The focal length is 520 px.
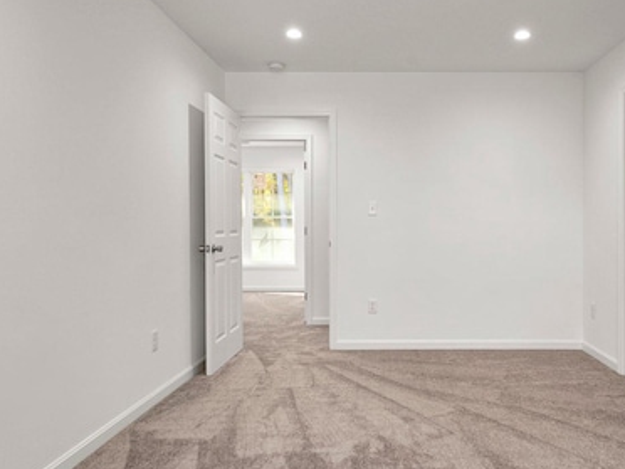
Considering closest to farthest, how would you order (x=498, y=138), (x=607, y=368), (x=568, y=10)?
(x=568, y=10) → (x=607, y=368) → (x=498, y=138)

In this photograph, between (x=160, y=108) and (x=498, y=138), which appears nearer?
(x=160, y=108)

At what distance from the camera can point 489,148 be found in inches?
170

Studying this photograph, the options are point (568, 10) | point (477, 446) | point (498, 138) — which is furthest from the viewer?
point (498, 138)

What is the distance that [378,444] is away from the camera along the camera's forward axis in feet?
8.12

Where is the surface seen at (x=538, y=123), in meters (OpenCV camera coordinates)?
(1.94, -0.95, 4.24)

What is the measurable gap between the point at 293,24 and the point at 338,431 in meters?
2.50

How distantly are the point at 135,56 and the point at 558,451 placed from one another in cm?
299

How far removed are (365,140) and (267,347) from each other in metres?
2.03

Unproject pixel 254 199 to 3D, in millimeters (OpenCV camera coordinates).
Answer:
(-927, -587, 8953)

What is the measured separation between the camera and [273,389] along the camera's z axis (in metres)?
3.48

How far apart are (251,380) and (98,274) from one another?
57.9 inches

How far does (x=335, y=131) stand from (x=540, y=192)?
6.01 ft

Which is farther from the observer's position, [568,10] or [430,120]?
[430,120]

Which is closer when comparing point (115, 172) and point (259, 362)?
point (115, 172)

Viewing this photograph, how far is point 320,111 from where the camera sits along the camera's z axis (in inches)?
175

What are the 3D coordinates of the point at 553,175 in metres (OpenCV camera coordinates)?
(2.07, -0.50, 4.23)

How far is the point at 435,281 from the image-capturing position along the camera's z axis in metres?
4.38

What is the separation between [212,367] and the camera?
3.82 metres

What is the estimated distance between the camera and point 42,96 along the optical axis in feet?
7.43

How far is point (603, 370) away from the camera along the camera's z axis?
3548 millimetres

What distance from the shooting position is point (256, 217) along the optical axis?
8.97 m

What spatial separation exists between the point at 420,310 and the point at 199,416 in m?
2.12
